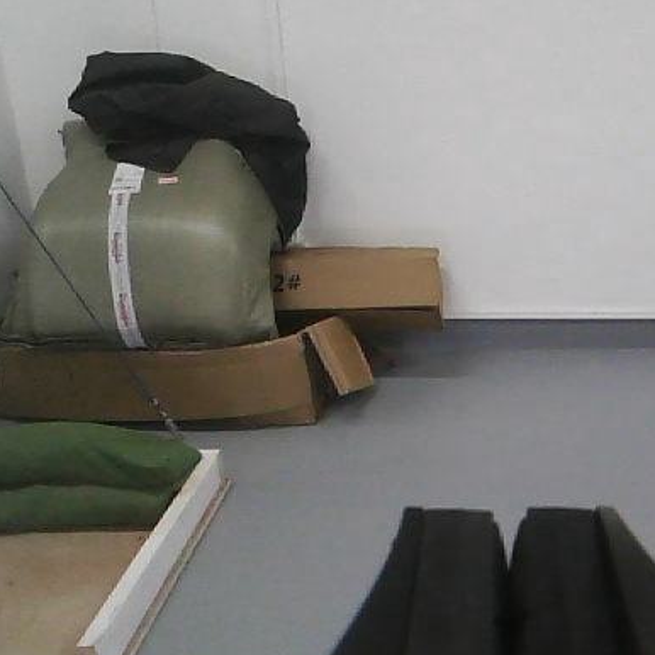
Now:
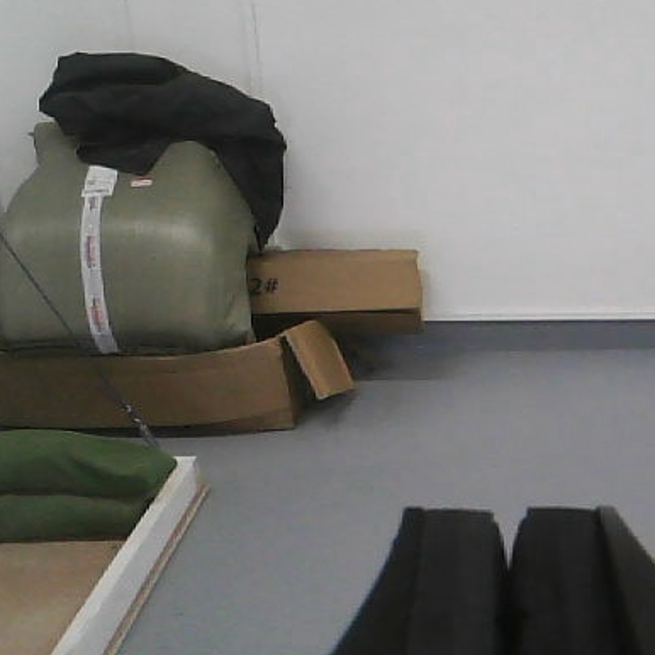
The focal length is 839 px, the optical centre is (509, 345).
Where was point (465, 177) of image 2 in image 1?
[486, 176]
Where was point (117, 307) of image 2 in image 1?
[144, 303]
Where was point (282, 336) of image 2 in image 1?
[304, 333]
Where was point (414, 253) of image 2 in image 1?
[435, 251]
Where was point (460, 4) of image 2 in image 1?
[483, 4]
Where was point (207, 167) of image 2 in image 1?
[233, 165]
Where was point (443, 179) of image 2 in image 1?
[465, 177]
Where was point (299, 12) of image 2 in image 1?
[324, 12]
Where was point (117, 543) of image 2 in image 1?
[144, 534]
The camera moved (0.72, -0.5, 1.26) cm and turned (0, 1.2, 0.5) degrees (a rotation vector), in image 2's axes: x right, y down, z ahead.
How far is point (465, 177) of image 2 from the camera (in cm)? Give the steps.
Same point in image 1: (486, 176)
Lens distortion: small
With the camera's turn undone = (486, 176) rotated by (0, -1.2, -0.5) degrees = (467, 176)
Shift in x = 467 - 465 = 2 px, too small to triangulate
Depth: about 250.5 cm
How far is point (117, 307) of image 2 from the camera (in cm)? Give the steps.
Same point in image 1: (144, 303)
Lens distortion: small
With the camera's turn undone = (144, 303) rotated by (0, -1.2, -0.5) degrees = (123, 306)
Shift in x = 123 - 117 = 6 px, too small to triangulate
Depth: about 197.6 cm
